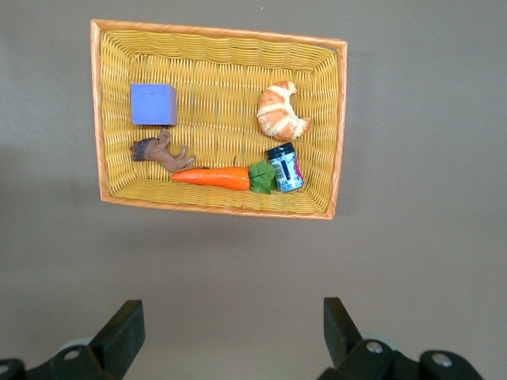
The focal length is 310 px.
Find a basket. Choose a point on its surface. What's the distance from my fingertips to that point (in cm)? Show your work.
Where the fingertips would meet: pixel (235, 302), depth ~ 16.4 cm
Basket: pixel (220, 69), depth ~ 53.1 cm
Forward = object depth - fingertip depth = 53.1 - 16.4 = 36.7 cm
Right of the fingertips ~ -5.0 cm
Down from the fingertips ~ -27.2 cm
Straight-line distance = sqrt(forward**2 + right**2 + down**2) = sqrt(36.7**2 + (-5.0)**2 + (-27.2)**2) = 46.0 cm
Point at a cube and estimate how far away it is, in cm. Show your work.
Pixel: (154, 100)
Edges: (154, 84), (154, 124)
Apparent size = 124 - 84 = 40 px
True size ~ 6.3 cm
Distance = focal length * true size / apparent size = 310 * 6.3 / 40 = 48.8 cm
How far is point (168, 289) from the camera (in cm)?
60.1
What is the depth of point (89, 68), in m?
0.53
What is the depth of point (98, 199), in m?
0.57
